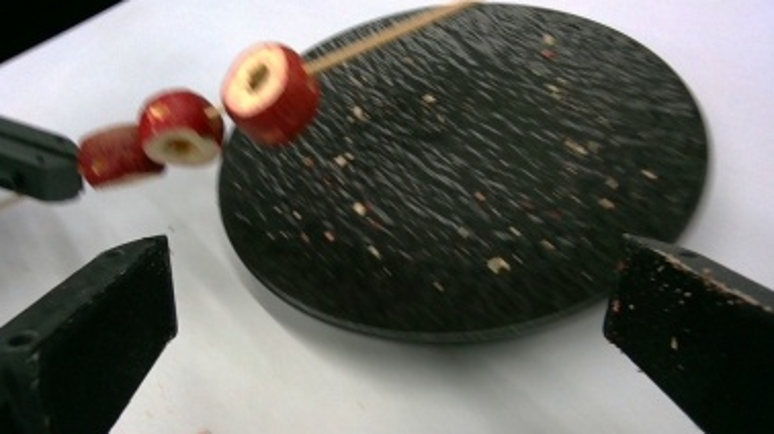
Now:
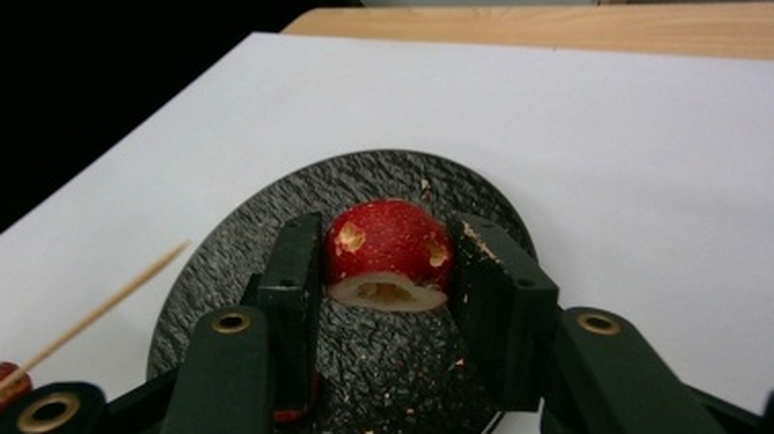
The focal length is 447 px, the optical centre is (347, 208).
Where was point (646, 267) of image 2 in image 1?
out of view
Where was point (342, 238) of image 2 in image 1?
moved
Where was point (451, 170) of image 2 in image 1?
[584, 28]
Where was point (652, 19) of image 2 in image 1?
out of view
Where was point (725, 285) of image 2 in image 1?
out of view
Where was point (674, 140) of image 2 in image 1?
out of view
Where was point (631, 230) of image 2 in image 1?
out of view
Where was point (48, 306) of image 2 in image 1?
[71, 132]
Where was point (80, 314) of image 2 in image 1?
hidden
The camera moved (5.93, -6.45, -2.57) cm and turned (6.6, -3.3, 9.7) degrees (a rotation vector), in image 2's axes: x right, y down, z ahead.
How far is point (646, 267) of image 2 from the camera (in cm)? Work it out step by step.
In image 1: out of view, so can't triangulate
Estimated depth ≈ 19.9 cm
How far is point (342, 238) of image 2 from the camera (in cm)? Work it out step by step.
In image 1: it moved, so can't triangulate
Estimated depth ≈ 9.2 cm
